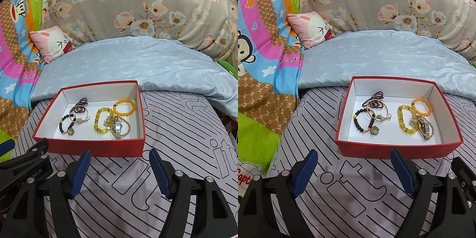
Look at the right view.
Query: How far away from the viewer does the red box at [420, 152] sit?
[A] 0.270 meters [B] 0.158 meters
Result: B
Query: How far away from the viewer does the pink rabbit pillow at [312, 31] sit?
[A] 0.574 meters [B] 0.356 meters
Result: A
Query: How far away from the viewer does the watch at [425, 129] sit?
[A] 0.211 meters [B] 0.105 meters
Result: A
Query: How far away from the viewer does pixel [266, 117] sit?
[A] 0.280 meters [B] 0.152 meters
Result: A
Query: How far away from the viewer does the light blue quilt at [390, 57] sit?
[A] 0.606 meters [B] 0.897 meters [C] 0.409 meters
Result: C
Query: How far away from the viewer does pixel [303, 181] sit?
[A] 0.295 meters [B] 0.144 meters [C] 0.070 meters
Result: C
